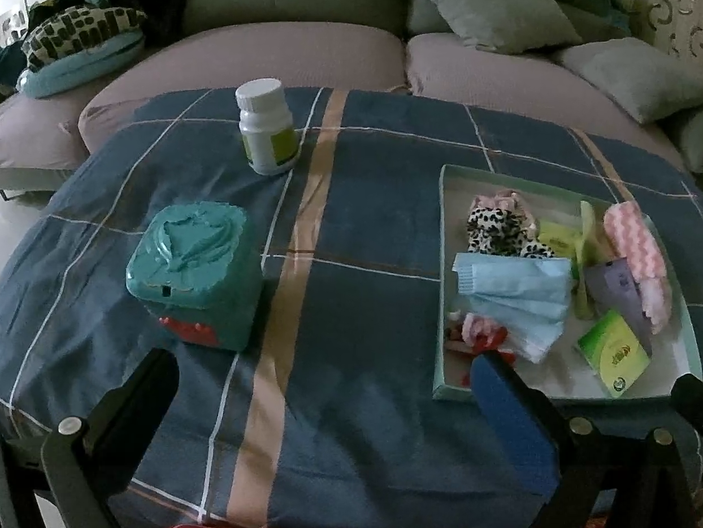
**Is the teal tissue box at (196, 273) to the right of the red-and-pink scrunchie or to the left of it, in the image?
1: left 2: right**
1

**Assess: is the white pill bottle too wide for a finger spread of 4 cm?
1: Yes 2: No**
1

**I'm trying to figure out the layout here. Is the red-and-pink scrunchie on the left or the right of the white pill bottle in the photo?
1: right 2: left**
1

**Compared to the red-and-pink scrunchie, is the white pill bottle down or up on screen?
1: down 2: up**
2

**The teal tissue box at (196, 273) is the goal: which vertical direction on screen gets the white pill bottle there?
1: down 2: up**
1

